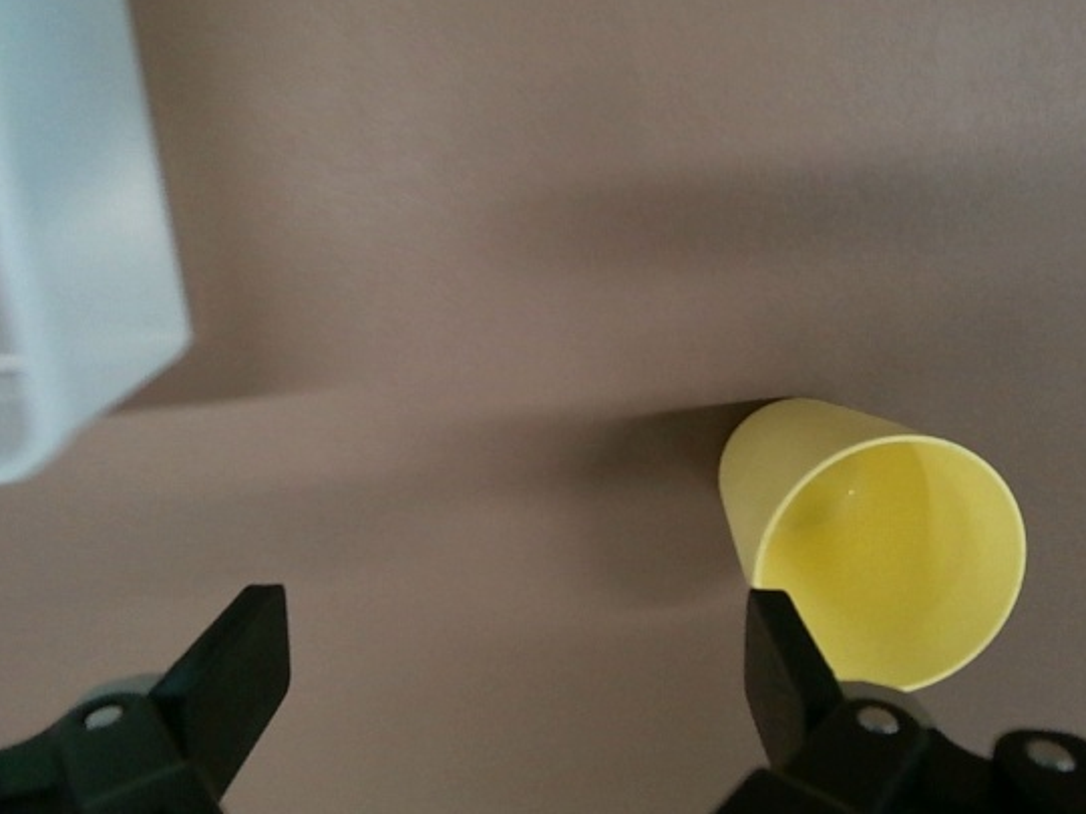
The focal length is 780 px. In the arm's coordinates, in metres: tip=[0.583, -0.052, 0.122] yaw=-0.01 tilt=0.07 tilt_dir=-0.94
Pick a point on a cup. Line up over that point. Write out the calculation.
Cup: pixel (869, 517)
Going straight down, the gripper lands at: (523, 464)
Gap right in the picture ≈ 0.122 m
Gap up in the picture ≈ -0.019 m
Picture right, in the arm's axes = (cos(yaw), sin(yaw)) = (cos(-0.01), sin(-0.01)) = (1.000, -0.010)
Picture up, in the arm's axes = (-sin(yaw), cos(yaw)) = (0.010, 1.000)
Move = gap right * picture right + gap up * picture up = 0.122 * (1.000, -0.010) + (-0.019) * (0.010, 1.000) = (0.122, -0.020) m
New position = tip + move = (0.583, -0.052) + (0.122, -0.020) = (0.705, -0.072) m
Distance to move = sqrt(0.122^2 + (-0.020)^2) = 0.124 m
Lined up before the move (within 0.02 m)? 0.124 >= 0.02, so no
